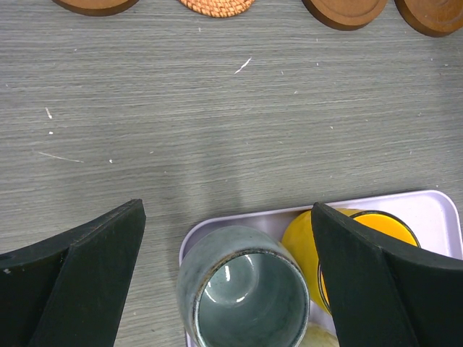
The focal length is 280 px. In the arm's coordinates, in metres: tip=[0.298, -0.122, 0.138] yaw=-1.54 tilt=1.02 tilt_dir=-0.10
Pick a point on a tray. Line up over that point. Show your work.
Tray: pixel (428, 211)
Where the gripper would land: (201, 208)
Gap right in the picture ≈ 0.256 m
Gap up in the picture ≈ -0.001 m
Picture right, in the arm's axes = (cos(yaw), sin(yaw)) = (cos(-1.54), sin(-1.54)) = (0.031, -1.000)
Picture up, in the arm's axes = (-sin(yaw), cos(yaw)) = (1.000, 0.031)
Move = gap right * picture right + gap up * picture up = 0.256 * (0.031, -1.000) + (-0.001) * (1.000, 0.031) = (0.007, -0.256) m
New position = tip + move = (0.298, -0.122) + (0.007, -0.256) = (0.305, -0.378) m
Distance to move = sqrt(0.007^2 + (-0.256)^2) = 0.256 m
Lined up before moving (within 0.02 m)? 0.256 >= 0.02, so no
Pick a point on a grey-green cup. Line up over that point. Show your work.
Grey-green cup: pixel (243, 292)
Where the gripper would land: (201, 208)
Gap right in the picture ≈ 0.040 m
Gap up in the picture ≈ -0.076 m
Picture right, in the arm's axes = (cos(yaw), sin(yaw)) = (cos(-1.54), sin(-1.54)) = (0.031, -1.000)
Picture up, in the arm's axes = (-sin(yaw), cos(yaw)) = (1.000, 0.031)
Move = gap right * picture right + gap up * picture up = 0.040 * (0.031, -1.000) + (-0.076) * (1.000, 0.031) = (-0.075, -0.042) m
New position = tip + move = (0.298, -0.122) + (-0.075, -0.042) = (0.223, -0.164) m
Distance to move = sqrt((-0.075)^2 + (-0.042)^2) = 0.086 m
Lined up before moving (within 0.02 m)? 0.086 >= 0.02, so no
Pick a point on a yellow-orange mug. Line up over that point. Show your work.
Yellow-orange mug: pixel (298, 241)
Where the gripper would land: (201, 208)
Gap right in the picture ≈ 0.077 m
Gap up in the picture ≈ -0.027 m
Picture right, in the arm's axes = (cos(yaw), sin(yaw)) = (cos(-1.54), sin(-1.54)) = (0.031, -1.000)
Picture up, in the arm's axes = (-sin(yaw), cos(yaw)) = (1.000, 0.031)
Move = gap right * picture right + gap up * picture up = 0.077 * (0.031, -1.000) + (-0.027) * (1.000, 0.031) = (-0.025, -0.078) m
New position = tip + move = (0.298, -0.122) + (-0.025, -0.078) = (0.273, -0.200) m
Distance to move = sqrt((-0.025)^2 + (-0.078)^2) = 0.082 m
Lined up before moving (within 0.02 m)? 0.082 >= 0.02, so no
